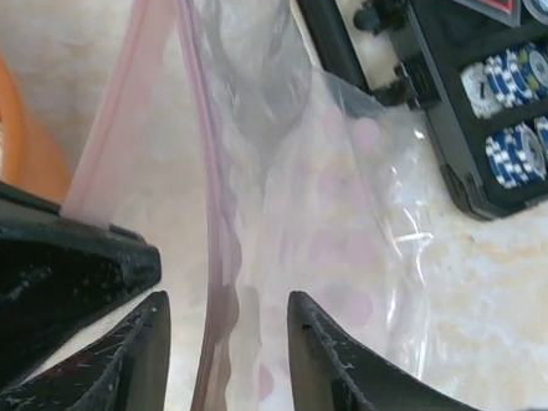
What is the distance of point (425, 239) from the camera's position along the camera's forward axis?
413 mm

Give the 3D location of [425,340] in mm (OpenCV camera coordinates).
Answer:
(112, 101, 403)

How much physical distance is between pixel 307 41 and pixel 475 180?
16.3 centimetres

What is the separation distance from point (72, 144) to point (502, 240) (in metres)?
0.333

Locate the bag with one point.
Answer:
(287,186)

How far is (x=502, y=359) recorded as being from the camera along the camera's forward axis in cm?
40.7

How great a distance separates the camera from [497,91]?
14.86 inches

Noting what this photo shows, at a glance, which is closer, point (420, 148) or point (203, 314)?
point (203, 314)

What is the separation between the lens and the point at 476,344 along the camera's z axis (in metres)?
0.407

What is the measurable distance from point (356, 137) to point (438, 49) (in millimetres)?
82

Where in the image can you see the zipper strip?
[213,186]

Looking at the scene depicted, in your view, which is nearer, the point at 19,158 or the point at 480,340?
the point at 19,158

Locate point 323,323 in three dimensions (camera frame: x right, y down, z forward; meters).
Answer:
(0.011, 0.026, 0.117)

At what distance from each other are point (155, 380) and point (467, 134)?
1.020 ft

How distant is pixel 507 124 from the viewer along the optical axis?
0.375 metres

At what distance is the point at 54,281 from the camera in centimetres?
12.0

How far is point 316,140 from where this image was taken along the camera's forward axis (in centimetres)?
39.8

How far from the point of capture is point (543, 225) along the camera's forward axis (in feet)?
1.388

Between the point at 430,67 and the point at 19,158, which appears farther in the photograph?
the point at 430,67
